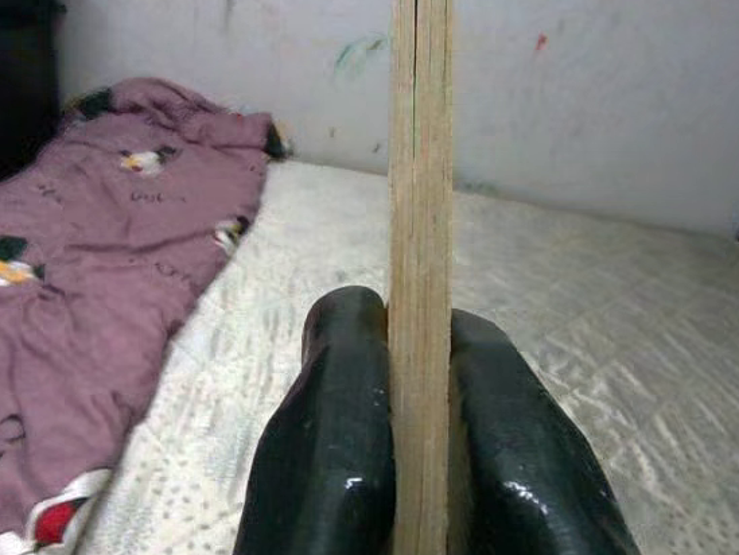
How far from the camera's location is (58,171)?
3.143 ft

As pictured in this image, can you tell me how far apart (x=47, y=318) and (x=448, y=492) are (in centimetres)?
67.3

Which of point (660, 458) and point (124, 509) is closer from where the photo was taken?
point (124, 509)

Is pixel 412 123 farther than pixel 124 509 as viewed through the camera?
No

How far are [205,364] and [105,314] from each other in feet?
0.428

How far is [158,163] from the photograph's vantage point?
3.476ft

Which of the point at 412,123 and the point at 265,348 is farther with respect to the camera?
the point at 265,348

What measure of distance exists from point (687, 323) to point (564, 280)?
0.224 meters

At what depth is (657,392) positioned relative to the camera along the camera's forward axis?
2.509 ft

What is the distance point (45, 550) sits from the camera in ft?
1.298

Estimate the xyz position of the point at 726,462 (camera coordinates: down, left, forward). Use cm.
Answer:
(22.6, -43.6, 66.1)

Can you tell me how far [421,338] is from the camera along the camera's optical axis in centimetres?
7.3

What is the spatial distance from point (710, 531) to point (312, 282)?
590mm

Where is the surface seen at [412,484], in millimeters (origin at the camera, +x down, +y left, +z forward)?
(27, -6, 70)

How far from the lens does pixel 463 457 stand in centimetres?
6.3

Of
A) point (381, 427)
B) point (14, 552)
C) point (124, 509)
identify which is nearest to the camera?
point (381, 427)

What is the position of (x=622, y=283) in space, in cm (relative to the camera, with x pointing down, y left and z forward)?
(1.2, -50.4, 108.5)

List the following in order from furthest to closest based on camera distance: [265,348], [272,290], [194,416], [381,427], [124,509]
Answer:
[272,290] → [265,348] → [194,416] → [124,509] → [381,427]

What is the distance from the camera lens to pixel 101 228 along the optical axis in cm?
82.5

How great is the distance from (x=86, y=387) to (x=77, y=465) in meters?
0.099

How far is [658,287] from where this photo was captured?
110.1 cm

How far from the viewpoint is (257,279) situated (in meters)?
0.833

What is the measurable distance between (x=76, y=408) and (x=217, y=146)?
0.812 meters
